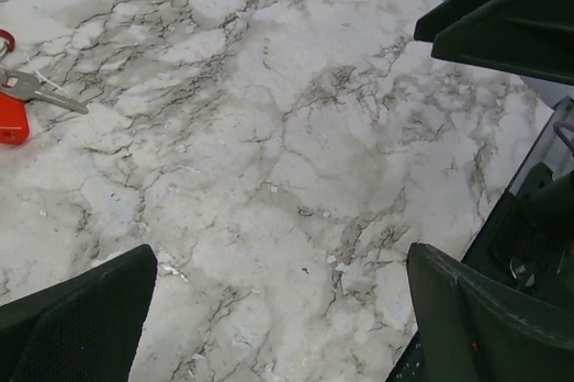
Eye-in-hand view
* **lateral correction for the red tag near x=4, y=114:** Left
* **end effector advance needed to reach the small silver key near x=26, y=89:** 149 mm
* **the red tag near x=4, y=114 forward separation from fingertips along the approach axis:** 123 mm
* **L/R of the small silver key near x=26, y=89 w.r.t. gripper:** Left
